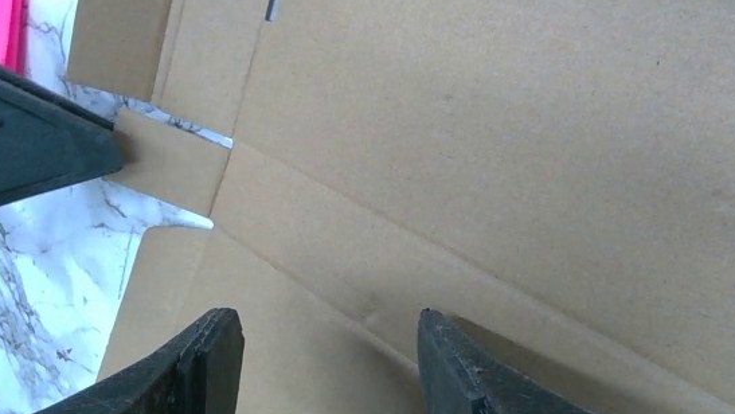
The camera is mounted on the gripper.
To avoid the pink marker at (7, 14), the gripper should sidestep right.
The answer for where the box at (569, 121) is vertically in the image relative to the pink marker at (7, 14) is down.
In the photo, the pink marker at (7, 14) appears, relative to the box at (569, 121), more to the left.
